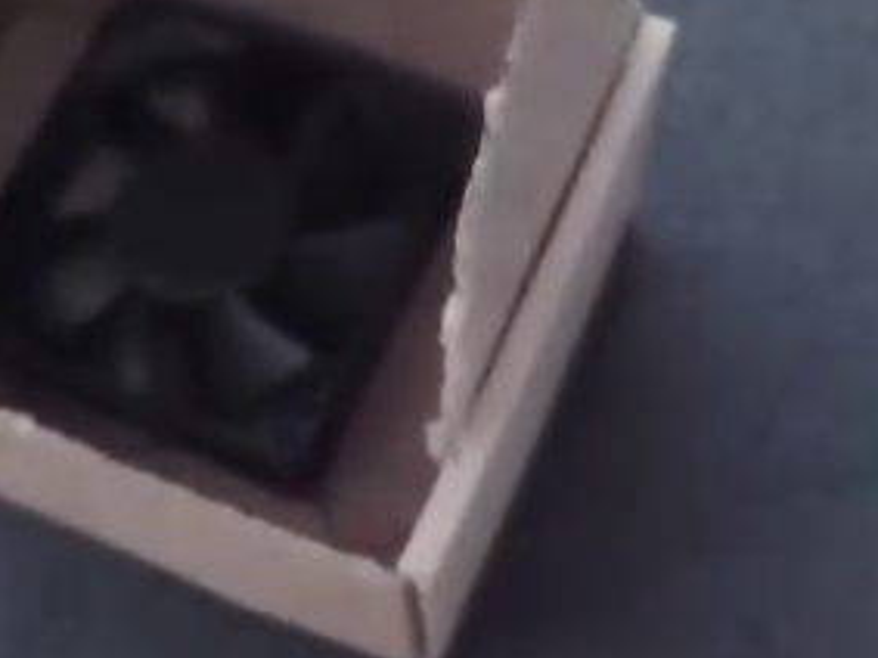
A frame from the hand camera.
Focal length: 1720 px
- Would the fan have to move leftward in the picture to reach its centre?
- No.
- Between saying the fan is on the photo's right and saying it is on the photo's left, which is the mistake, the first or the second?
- The first.
